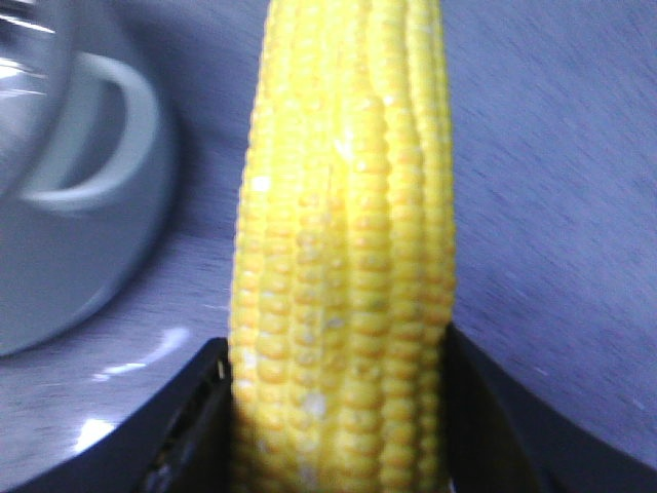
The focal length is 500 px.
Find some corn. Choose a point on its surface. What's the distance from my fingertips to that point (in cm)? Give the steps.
Where the fingertips would meet: pixel (338, 373), depth: about 11.7 cm
Corn: pixel (341, 313), depth: about 9.4 cm
Forward = object depth - fingertip depth = 9.4 - 11.7 = -2.3 cm
Right of the fingertips: about 0.0 cm
Down from the fingertips: about -1.7 cm
Total distance = sqrt(forward^2 + right^2 + down^2) = sqrt((-2.3)^2 + 0.0^2 + (-1.7)^2) = 2.9 cm
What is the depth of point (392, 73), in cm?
9.9
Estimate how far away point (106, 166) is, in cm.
21.5
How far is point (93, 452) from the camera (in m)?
0.07
